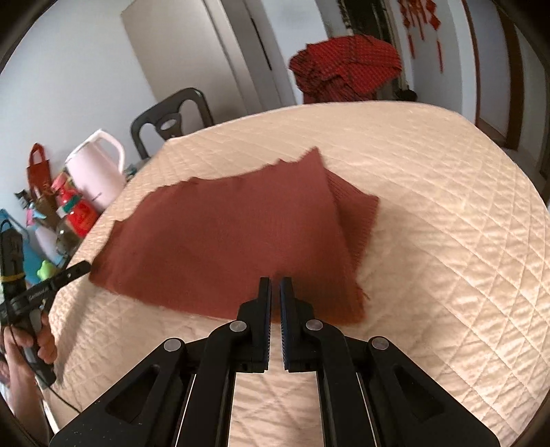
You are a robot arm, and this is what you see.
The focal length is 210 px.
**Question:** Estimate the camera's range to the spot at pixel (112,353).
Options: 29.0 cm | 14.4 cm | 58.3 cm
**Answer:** 14.4 cm

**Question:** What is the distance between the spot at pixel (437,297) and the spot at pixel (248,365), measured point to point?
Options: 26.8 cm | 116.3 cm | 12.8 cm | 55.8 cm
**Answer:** 12.8 cm

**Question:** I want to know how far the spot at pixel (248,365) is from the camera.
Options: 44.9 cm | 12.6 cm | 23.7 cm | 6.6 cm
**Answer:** 6.6 cm

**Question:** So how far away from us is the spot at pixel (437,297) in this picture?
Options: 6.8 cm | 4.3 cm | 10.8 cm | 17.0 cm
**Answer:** 10.8 cm

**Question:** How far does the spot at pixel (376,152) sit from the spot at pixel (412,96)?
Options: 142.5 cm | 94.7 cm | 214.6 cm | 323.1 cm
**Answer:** 323.1 cm

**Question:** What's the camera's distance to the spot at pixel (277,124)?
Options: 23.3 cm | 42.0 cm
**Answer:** 42.0 cm

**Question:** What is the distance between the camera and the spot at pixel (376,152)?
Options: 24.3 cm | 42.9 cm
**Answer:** 24.3 cm

